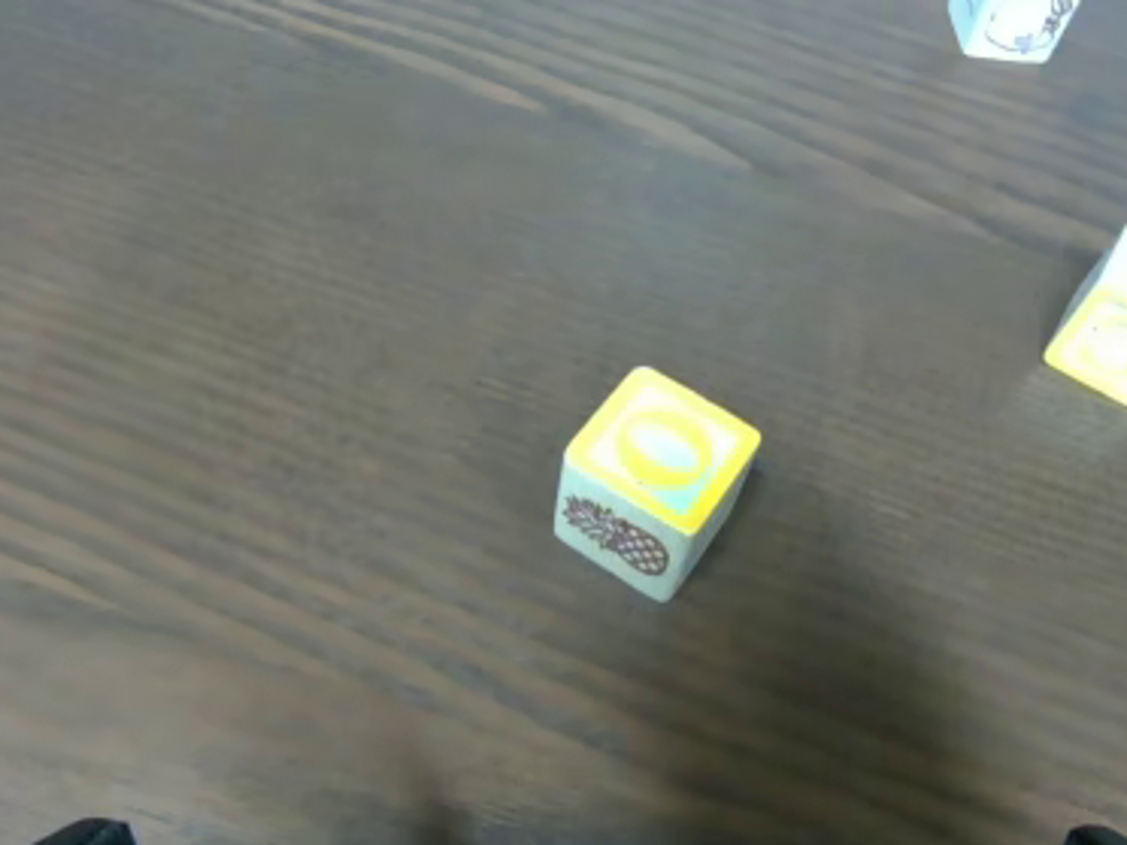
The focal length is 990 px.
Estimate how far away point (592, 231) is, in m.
0.264
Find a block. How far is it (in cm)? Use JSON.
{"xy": [661, 449], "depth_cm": 19.2}
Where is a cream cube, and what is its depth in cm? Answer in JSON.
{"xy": [1013, 31], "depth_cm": 31.5}
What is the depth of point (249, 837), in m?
0.177
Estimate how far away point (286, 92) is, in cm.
27.9
